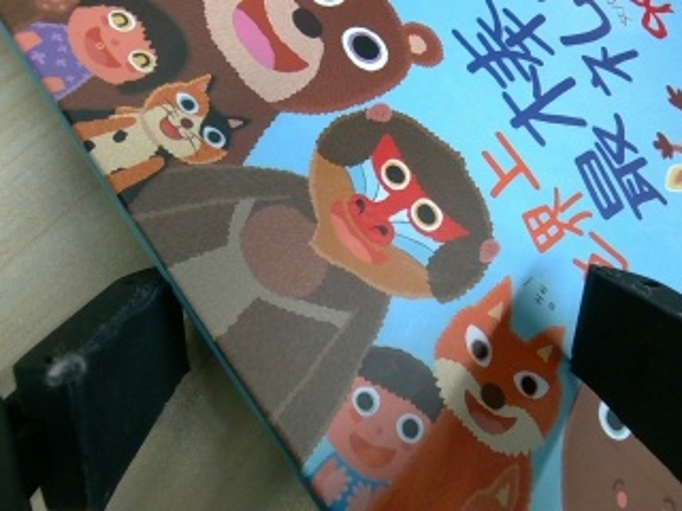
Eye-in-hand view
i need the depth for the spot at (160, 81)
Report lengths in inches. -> 3.2 inches from the camera.
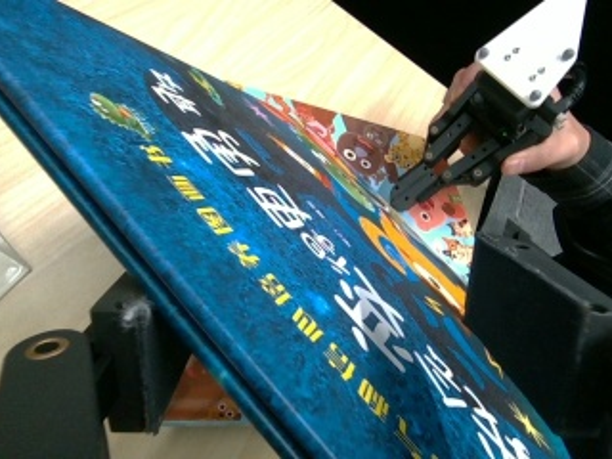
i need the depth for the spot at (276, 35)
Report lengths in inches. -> 18.5 inches from the camera.
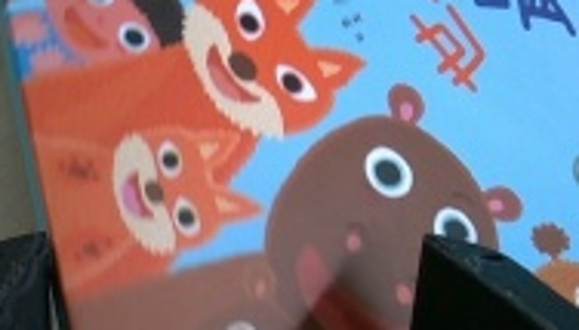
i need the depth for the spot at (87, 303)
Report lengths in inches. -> 3.6 inches from the camera.
